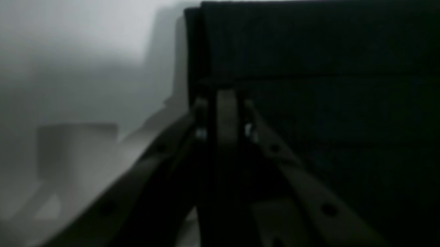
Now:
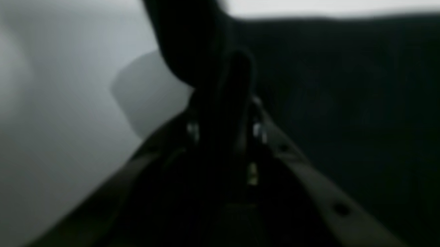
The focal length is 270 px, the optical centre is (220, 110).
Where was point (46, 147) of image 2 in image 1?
[112, 62]
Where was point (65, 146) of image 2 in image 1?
[135, 63]
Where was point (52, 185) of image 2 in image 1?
[120, 107]
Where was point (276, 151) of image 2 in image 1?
on the gripper
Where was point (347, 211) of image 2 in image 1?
on the gripper
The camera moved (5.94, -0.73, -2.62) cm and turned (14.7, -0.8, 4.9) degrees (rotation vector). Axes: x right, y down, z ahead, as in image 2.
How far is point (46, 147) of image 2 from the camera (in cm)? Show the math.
In image 1: (112, 62)
Lens distortion: small
With the camera's turn undone = (112, 62) rotated by (-14.7, 0.8, -4.9) degrees = (116, 141)
Shift in x = 116 − 46 = 70 px
Pixels from centre = 116 − 220 = -104 px
Depth = (focal length × move right − pixels from centre × move ahead) ÷ shift = (270 × 5.94 − (-104) × (-2.62)) ÷ 70 = (1603.8 − 272.48) ÷ 70 = 1331.32 ÷ 70 = 19.0 cm
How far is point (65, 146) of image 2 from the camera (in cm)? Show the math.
In image 1: (135, 63)
Lens distortion: small
With the camera's turn undone = (135, 63) rotated by (-14.7, 0.8, -4.9) degrees = (139, 140)
Shift in x = 139 − 65 = 74 px
Pixels from centre = 139 − 220 = -81 px
Depth = (focal length × move right − pixels from centre × move ahead) ÷ shift = (270 × 5.94 − (-81) × (-2.62)) ÷ 74 = (1603.8 − 212.22) ÷ 74 = 1391.58 ÷ 74 = 18.8 cm
